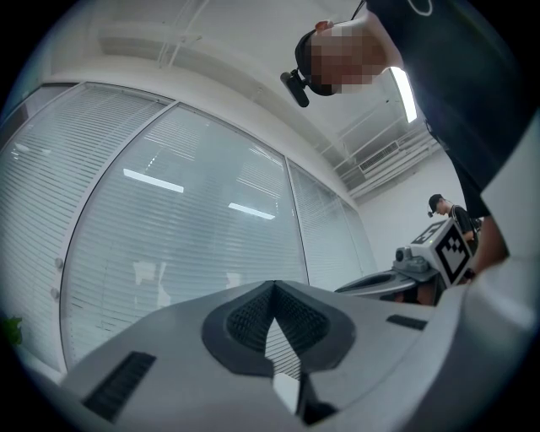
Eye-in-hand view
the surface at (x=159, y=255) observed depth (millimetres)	345
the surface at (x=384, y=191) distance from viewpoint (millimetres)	2395
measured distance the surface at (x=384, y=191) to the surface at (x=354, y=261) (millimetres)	2224
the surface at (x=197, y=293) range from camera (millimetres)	375
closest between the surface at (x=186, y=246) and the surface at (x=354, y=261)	surface at (x=186, y=246)
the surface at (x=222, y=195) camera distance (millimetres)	610
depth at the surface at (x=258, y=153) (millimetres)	965
